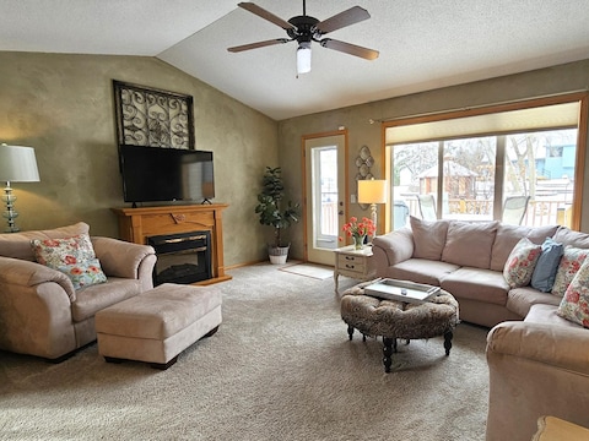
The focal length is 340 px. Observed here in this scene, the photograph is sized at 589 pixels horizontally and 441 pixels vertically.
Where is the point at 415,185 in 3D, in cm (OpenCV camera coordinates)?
(169, -49, 450)

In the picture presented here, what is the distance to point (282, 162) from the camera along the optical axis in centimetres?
599

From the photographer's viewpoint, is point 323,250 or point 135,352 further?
point 323,250

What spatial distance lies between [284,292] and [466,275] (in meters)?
2.12

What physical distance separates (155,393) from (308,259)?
3.70 m

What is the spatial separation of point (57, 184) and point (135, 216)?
0.83m

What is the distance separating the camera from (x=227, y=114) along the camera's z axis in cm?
532

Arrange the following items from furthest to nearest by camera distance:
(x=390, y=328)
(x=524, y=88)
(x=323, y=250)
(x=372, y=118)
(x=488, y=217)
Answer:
(x=323, y=250)
(x=372, y=118)
(x=488, y=217)
(x=524, y=88)
(x=390, y=328)

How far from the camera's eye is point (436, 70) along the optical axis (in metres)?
3.59

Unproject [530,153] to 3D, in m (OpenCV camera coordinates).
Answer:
(2.64, -0.75, 3.48)

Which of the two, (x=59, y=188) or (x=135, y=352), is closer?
(x=135, y=352)

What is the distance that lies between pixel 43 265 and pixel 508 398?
3.36 meters

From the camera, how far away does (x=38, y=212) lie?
389 cm

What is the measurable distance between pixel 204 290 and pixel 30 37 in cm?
286

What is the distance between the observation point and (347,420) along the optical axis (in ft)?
6.08

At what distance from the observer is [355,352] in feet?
8.49

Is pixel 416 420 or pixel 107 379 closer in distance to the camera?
pixel 416 420

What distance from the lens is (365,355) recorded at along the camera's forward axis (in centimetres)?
252

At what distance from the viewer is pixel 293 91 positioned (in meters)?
4.80

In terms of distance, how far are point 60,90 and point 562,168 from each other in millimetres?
5432

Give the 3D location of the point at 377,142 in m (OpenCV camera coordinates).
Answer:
(1.18, -1.09, 4.61)

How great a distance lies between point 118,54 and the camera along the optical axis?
13.9ft

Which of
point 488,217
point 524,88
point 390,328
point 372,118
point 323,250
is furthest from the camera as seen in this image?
point 323,250
